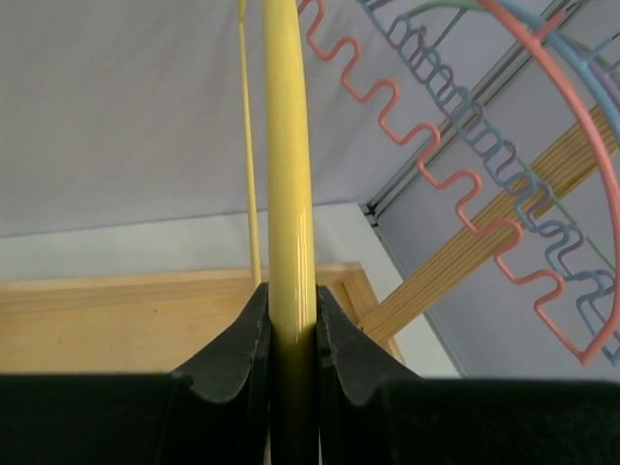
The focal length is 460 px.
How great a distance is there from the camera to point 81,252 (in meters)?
0.595

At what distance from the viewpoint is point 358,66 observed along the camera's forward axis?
59.1 centimetres

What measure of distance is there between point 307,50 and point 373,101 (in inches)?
6.83

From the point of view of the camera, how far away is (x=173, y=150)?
0.563m

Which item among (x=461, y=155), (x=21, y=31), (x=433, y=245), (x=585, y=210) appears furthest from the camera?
(x=433, y=245)

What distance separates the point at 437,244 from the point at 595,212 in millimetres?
287

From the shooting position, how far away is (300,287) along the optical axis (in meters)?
0.108

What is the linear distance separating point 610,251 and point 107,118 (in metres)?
0.703

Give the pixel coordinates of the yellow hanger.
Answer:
[285, 127]

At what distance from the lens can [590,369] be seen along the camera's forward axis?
71.7cm

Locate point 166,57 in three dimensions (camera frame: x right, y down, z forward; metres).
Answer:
(-0.141, -0.172, 0.447)

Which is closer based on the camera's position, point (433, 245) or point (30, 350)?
point (30, 350)

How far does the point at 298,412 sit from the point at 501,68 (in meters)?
0.779

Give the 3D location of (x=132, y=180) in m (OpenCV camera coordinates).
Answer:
(-0.225, -0.065, 0.576)

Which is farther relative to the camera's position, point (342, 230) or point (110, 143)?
point (342, 230)

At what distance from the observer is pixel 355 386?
0.070m

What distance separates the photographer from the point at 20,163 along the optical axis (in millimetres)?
471

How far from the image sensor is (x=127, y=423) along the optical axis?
3.1 cm
